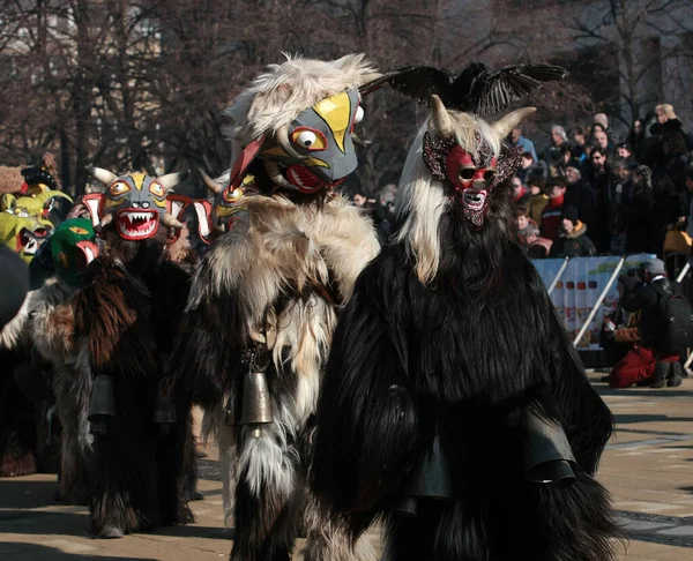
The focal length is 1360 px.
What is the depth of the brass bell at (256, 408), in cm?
612.9
